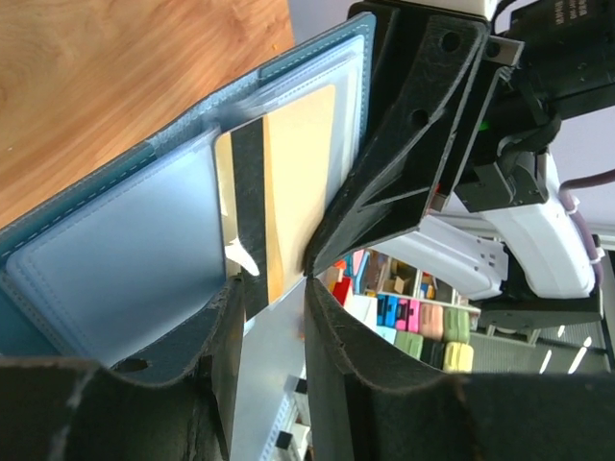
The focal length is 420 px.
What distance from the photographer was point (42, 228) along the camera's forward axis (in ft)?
0.282

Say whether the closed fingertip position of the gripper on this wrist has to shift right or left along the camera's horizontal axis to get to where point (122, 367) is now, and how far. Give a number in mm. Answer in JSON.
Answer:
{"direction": "left", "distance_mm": 19}

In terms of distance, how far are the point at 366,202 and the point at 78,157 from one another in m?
0.209

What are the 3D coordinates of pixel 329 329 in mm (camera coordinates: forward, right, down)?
(94, 5, 22)

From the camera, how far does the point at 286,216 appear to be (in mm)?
159

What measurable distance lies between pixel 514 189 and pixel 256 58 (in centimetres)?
34.1

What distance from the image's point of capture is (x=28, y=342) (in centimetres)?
9.6

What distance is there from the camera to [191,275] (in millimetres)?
130

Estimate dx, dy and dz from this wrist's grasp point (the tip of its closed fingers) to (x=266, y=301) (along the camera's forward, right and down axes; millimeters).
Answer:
(24, -5, 11)

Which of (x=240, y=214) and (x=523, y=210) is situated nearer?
(x=240, y=214)

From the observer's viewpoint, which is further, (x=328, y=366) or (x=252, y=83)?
(x=252, y=83)

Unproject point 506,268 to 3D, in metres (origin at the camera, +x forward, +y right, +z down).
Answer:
(0.488, 0.226, 0.043)

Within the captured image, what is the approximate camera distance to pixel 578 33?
22.1 cm

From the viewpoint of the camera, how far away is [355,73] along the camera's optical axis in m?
0.149

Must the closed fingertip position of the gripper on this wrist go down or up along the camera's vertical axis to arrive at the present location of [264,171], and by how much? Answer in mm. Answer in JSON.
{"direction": "up", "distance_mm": 38}

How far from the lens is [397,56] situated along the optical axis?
0.611ft

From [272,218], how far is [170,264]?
0.044m

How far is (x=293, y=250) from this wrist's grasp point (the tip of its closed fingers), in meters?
0.027

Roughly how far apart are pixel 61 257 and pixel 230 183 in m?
0.051

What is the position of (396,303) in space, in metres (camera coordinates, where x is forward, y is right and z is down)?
(4.286, 0.893, 0.737)

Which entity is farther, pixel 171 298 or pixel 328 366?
pixel 171 298

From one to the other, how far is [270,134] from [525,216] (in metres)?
0.302

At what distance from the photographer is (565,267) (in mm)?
410

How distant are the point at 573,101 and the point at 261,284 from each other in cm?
21.8

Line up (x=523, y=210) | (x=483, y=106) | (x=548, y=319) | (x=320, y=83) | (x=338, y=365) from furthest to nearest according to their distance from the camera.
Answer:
1. (x=548, y=319)
2. (x=523, y=210)
3. (x=483, y=106)
4. (x=320, y=83)
5. (x=338, y=365)

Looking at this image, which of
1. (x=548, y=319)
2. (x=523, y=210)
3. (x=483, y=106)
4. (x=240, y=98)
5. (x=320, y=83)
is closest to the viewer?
(x=240, y=98)

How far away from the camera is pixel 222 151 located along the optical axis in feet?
0.380
